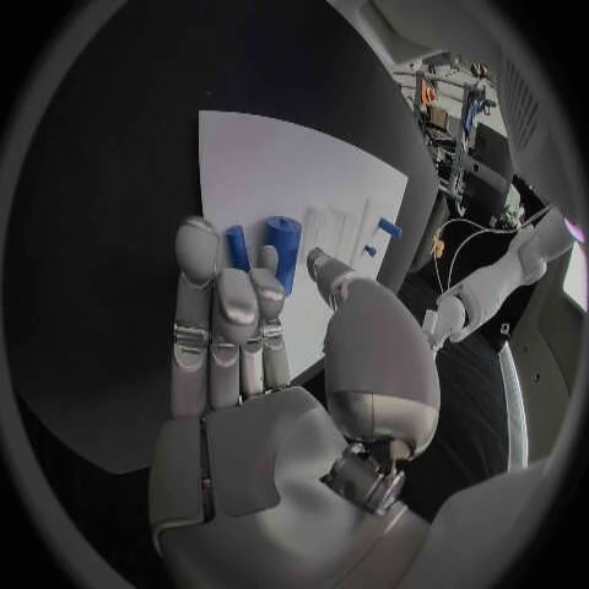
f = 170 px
Q1. distance camera the cylinders @ x=282, y=246
[cm]
Don't guess: give "can't see it" if it isn't shown.
A1. The cylinders @ x=282, y=246 are at a depth of 13.7 cm.

Q2. Is point x=219, y=210 less than 5 cm from the camera? Yes or no?
A2. no

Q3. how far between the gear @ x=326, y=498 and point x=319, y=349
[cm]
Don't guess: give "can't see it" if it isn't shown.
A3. can't see it

Q4. I'd like to know which is nearer the camera: point x=215, y=127 or point x=399, y=195.
A4. Looking at point x=215, y=127 and point x=399, y=195, the camera sits closer to point x=215, y=127.

